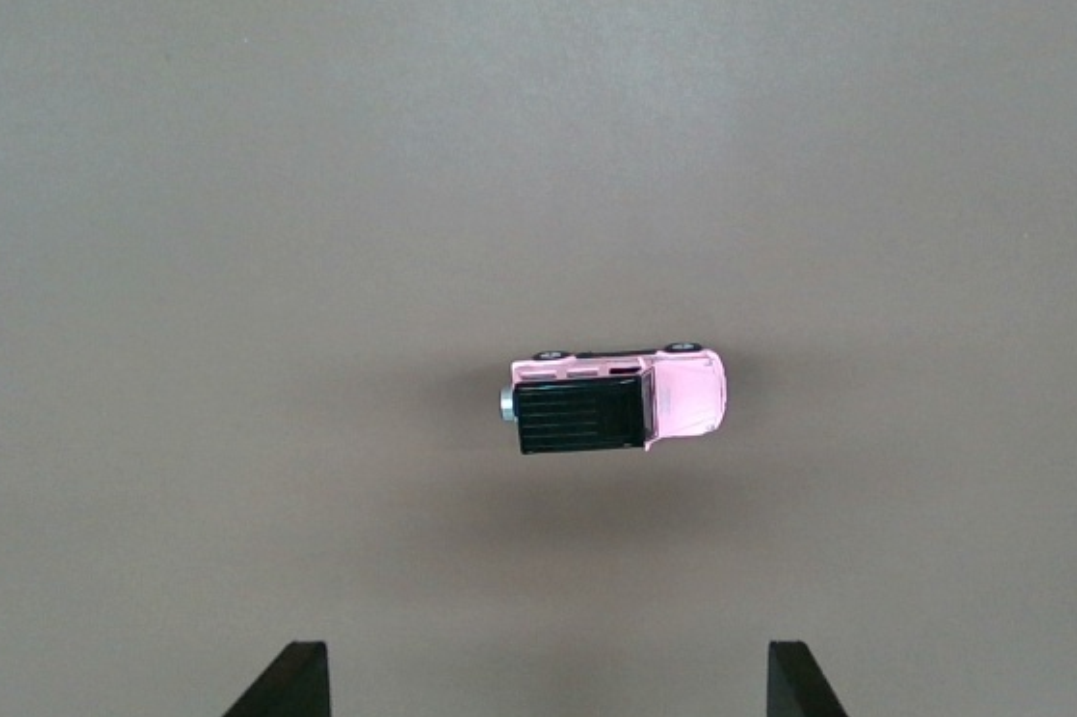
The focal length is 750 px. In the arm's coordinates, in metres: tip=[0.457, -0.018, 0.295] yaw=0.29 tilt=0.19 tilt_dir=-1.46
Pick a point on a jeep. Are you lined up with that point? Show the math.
Jeep: pixel (615, 399)
Going straight down, the gripper lands at: (596, 341)
Offset right in the image: about 0.011 m
Offset up in the image: about -0.021 m
Image right, in the arm's axes = (cos(yaw), sin(yaw)) = (cos(0.29), sin(0.29)) = (0.958, 0.286)
Image up, in the arm's axes = (-sin(yaw), cos(yaw)) = (-0.286, 0.958)
Move = offset right * image right + offset up * image up = 0.011 * (0.958, 0.286) + (-0.021) * (-0.286, 0.958) = (0.017, -0.017) m
Goal = tip + move = (0.457, -0.018) + (0.017, -0.017) = (0.474, -0.035) m
Distance to move = sqrt(0.017^2 + (-0.017)^2) = 0.024 m
Lined up (within 0.02 m)? 0.024 >= 0.02, so no
